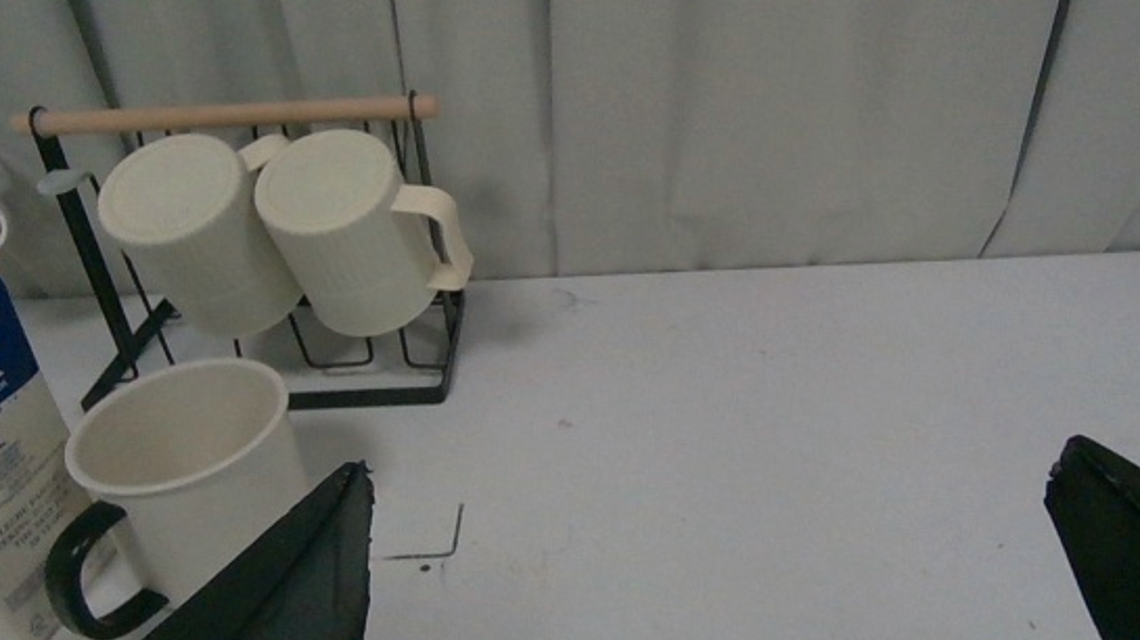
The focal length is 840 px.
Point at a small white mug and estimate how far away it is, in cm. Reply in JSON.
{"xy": [174, 206], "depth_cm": 42.5}
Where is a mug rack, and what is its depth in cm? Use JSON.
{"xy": [402, 113], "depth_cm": 48.9}
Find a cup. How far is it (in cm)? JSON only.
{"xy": [201, 490], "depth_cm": 35.2}
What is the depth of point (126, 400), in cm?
40.2
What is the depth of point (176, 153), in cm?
44.2
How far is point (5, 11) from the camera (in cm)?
50.5
